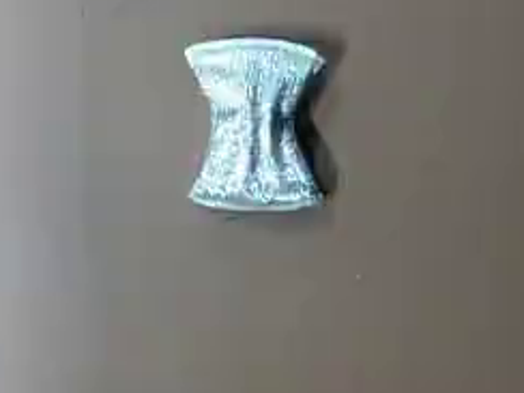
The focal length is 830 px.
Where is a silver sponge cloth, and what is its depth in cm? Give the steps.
Position in the image: (252, 78)
Edges: (255, 39), (255, 211)
Size in the image = 211 − 39 = 172 px
Real size ≈ 11.9 cm
Distance from the camera = focal length × real size / size in the image = 830 × 11.9 / 172 = 57.4 cm
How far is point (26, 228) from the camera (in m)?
0.617
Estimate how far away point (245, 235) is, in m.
0.614
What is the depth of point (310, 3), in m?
0.581
